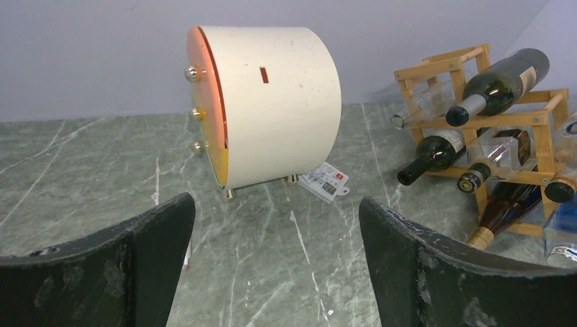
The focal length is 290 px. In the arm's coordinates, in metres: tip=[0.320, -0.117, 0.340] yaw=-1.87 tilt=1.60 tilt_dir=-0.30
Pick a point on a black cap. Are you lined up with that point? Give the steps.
Black cap: at (457, 114)
Where the gripper would land if lowered vertically: below the image
Error right in the image ≈ 0.268 m
Error up in the image ≈ 0.244 m
Image right, in the arm's axes = (cos(yaw), sin(yaw)) = (cos(-1.87), sin(-1.87)) = (-0.295, -0.956)
Image up, in the arm's axes = (-sin(yaw), cos(yaw)) = (0.956, -0.295)
Move = error right × image right + error up × image up = 0.268 × (-0.295, -0.956) + 0.244 × (0.956, -0.295) = (0.154, -0.328) m
Goal = tip + move = (0.320, -0.117) + (0.154, -0.328) = (0.474, -0.445) m
Distance to move = √(0.154² + (-0.328)²) = 0.362 m
Lined up (within 0.02 m)? 0.362 ≥ 0.02, so no
